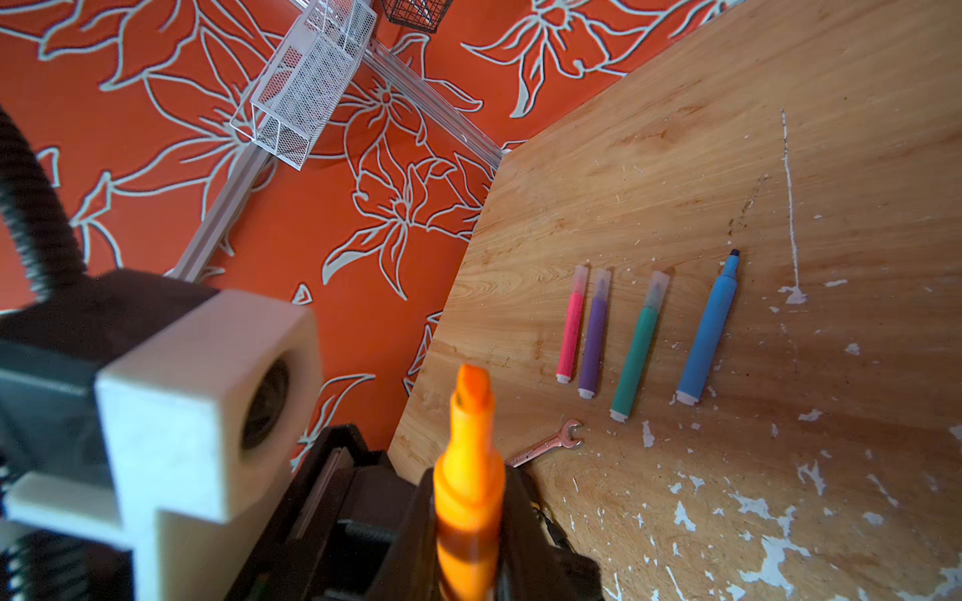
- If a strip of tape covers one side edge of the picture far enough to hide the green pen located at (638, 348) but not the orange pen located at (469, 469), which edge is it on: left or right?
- Right.
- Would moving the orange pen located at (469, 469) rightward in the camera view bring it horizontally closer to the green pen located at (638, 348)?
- Yes.
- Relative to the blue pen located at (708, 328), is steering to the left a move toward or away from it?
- Away from.
